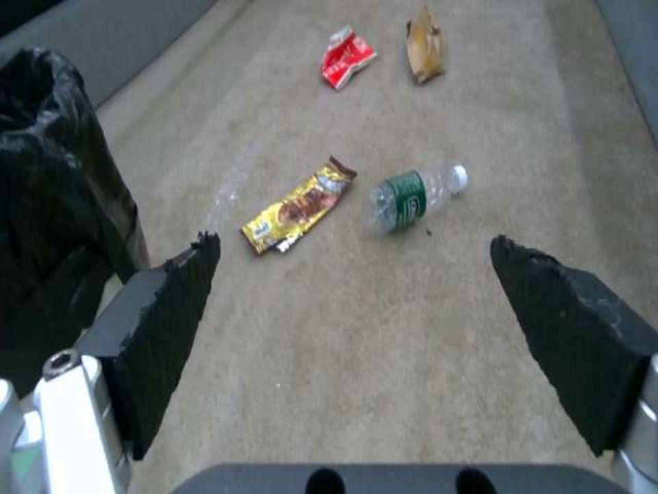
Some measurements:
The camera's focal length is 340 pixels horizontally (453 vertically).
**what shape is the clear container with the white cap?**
roughly cylindrical

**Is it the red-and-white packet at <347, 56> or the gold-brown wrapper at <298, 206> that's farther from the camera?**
The red-and-white packet is farther.

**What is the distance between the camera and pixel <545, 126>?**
Roughly 64 centimeters from the viewpoint.

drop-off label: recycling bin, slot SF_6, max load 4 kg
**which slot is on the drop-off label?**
the label says slot SF_6.

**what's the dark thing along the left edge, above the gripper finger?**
it looks like a black plastic trash bag.

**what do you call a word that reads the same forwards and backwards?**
it's called a palindrome.

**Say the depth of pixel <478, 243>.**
Its depth is about 50 centimeters.

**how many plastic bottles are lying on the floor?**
just one

